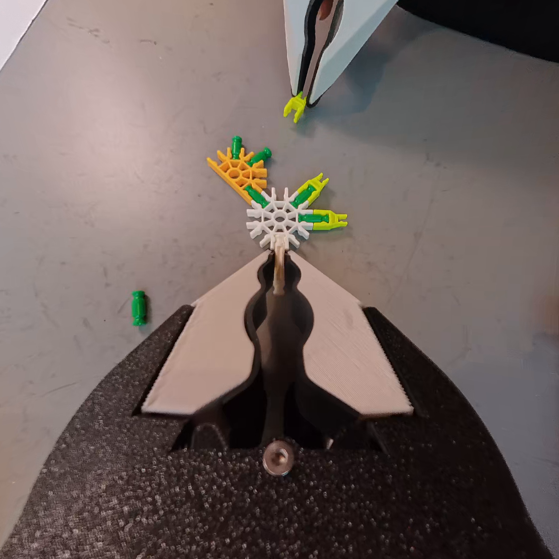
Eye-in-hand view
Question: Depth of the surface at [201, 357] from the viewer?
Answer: I'd say 8 cm.

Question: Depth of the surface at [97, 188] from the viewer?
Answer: I'd say 16 cm.

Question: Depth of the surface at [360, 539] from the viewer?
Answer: I'd say 4 cm.

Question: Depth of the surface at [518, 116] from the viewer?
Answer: I'd say 19 cm.

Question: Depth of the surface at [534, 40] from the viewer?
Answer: I'd say 20 cm.

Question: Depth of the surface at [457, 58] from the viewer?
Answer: I'd say 20 cm.

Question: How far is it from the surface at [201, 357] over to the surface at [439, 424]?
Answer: 6 cm or so.

